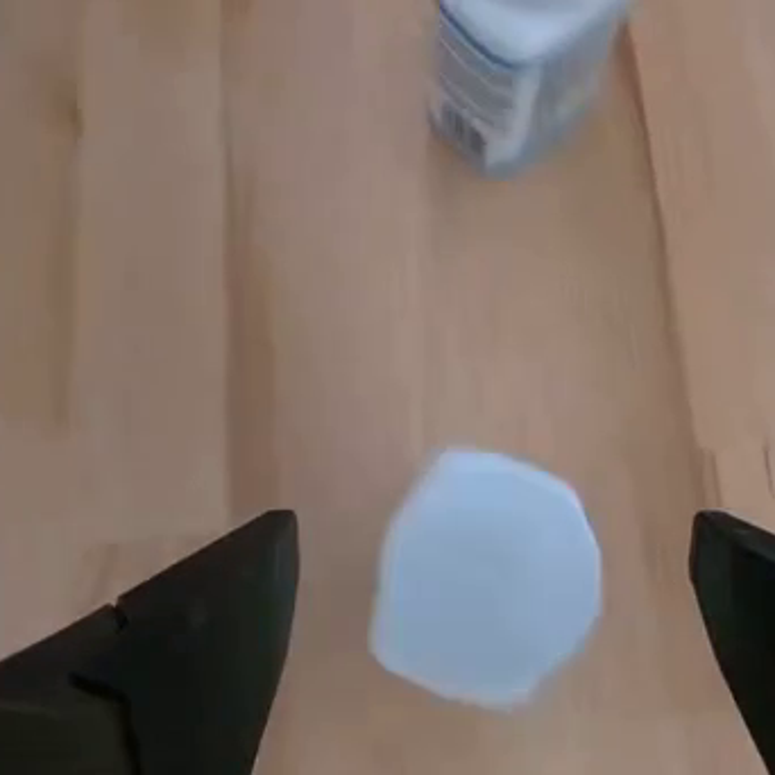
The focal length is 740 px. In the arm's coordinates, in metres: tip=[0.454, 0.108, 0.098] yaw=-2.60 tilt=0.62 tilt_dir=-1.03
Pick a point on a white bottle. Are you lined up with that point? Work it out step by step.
White bottle: at (522, 48)
Where the gripper would land if it went straight down: (496, 550)
Offset right in the image ≈ 0.010 m
Offset up in the image ≈ 0.126 m
Image right, in the arm's axes = (cos(yaw), sin(yaw)) = (cos(-2.60), sin(-2.60)) = (-0.857, -0.516)
Image up, in the arm's axes = (-sin(yaw), cos(yaw)) = (0.516, -0.857)
Move = offset right × image right + offset up × image up = 0.010 × (-0.857, -0.516) + 0.126 × (0.516, -0.857) = (0.056, -0.113) m
New position = tip + move = (0.454, 0.108) + (0.056, -0.113) = (0.510, -0.005) m
Length of the move = √(0.056² + (-0.113)²) = 0.126 m
Lined up (within 0.02 m)? 0.126 ≥ 0.02, so no
